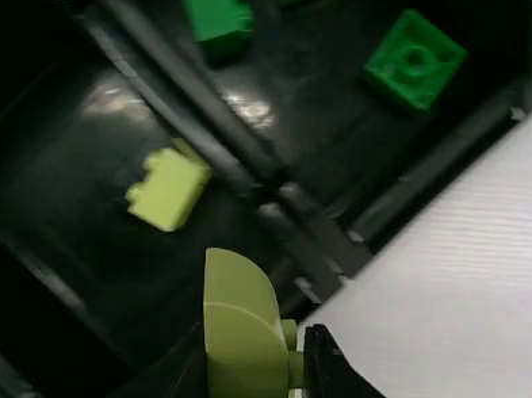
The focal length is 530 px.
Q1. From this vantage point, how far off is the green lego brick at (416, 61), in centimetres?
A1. 23.4 cm

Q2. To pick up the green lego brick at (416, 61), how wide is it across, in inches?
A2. 1.3 in

